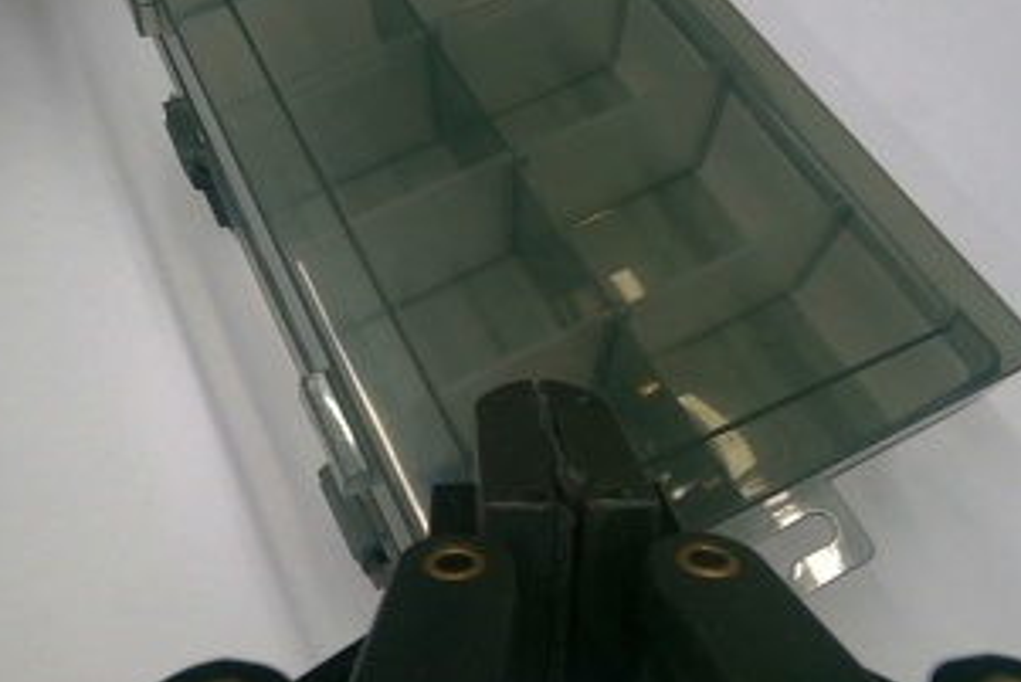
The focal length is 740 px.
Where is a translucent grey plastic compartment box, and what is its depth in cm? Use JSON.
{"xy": [605, 249], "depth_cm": 21.3}
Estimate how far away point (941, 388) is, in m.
0.149
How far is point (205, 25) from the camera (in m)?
0.206
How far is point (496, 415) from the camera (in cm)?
10.0
